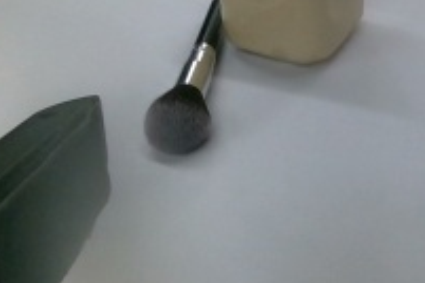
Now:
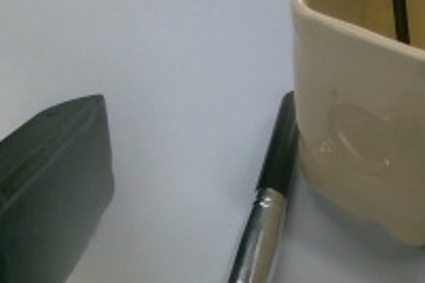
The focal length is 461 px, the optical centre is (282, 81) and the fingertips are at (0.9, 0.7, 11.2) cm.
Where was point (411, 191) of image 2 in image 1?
[293, 9]
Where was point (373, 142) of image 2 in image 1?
out of view
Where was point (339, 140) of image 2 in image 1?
out of view
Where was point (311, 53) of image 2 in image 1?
out of view
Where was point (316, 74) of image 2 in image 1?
out of view
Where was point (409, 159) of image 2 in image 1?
out of view
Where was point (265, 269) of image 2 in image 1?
[201, 79]
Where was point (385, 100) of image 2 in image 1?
out of view
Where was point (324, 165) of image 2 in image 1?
[241, 21]
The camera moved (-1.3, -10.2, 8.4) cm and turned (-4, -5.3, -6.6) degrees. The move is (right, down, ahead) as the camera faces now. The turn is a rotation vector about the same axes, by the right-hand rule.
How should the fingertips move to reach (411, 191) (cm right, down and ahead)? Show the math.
Match in image 1: (293, 9)
Lens distortion: small
Corrected for the turn = (293, 9) rotated by (4, 5.3, 6.6) degrees = (347, -21)
Shift in y = -21 - 191 = -212 px
Pixels from centre = -21 - 81 = -102 px
Depth = (focal length × move down - pixels from centre × move ahead) / shift = (461 × (-10.2) - (-102) × 8.4) / (-212) = (-4702.2 - (-856.8)) / (-212) = -3845.4 / (-212) = 18.1 cm
Right of the camera = (x - centre x) × depth / focal length = (411 - 282) × 18.1 / 461 = 5.1 cm
Down from the camera = (y - centre y) × depth / focal length = (191 - 81) × 18.1 / 461 = 4.3 cm
Offset = (right, down, depth) - fingertips = (5.1, 4.3, 18.1) - (0.9, 0.7, 11.2) = (4.2, 3.6, 6.9) cm
Is that point where the fingertips would close? no
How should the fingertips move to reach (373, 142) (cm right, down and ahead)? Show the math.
Match in image 1: out of view, so can't triangulate
Depth by eye ≈ 17.7 cm
Right of the camera = (x - centre x) × depth / focal length = (373 - 282) × 17.7 / 461 = 3.5 cm
Down from the camera = (y - centre y) × depth / focal length = (142 - 81) × 17.7 / 461 = 2.3 cm
Offset = (right, down, depth) - fingertips = (3.5, 2.3, 17.7) - (0.9, 0.7, 11.2) = (2.6, 1.6, 6.5) cm
Is that point where the fingertips would close? no
